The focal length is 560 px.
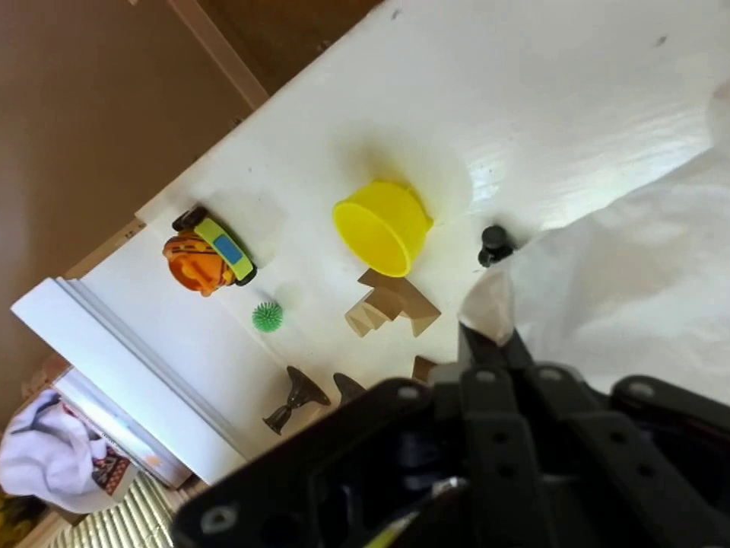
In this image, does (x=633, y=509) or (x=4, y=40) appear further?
(x=4, y=40)

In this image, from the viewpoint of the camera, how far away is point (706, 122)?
0.19 meters

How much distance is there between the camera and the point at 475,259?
34.9cm

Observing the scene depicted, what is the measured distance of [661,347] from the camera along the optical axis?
17.4cm

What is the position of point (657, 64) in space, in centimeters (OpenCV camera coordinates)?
(10.0, -7.2, 18.7)

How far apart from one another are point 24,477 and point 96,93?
1156mm

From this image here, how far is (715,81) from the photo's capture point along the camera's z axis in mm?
179

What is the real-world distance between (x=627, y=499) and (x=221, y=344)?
2.894 feet

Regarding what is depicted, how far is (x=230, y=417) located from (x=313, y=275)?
453 mm

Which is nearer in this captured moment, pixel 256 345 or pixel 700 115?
pixel 700 115

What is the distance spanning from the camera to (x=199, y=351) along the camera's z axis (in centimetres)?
89.4

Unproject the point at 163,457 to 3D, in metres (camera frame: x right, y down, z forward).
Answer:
(-0.354, 0.324, 0.998)

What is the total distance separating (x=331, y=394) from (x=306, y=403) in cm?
5.6

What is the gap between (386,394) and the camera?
118 millimetres

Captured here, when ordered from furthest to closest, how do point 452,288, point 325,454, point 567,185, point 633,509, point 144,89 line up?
point 144,89, point 452,288, point 567,185, point 325,454, point 633,509

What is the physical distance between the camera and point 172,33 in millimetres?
1909

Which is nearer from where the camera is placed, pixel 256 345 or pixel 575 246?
pixel 575 246

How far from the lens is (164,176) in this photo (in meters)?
1.89

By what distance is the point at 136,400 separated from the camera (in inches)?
32.41

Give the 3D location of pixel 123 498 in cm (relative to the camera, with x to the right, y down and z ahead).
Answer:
(-49.4, 46.1, 116.4)

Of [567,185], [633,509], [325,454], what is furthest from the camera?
[567,185]

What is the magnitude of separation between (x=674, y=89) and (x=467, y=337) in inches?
4.68

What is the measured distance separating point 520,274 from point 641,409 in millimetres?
62
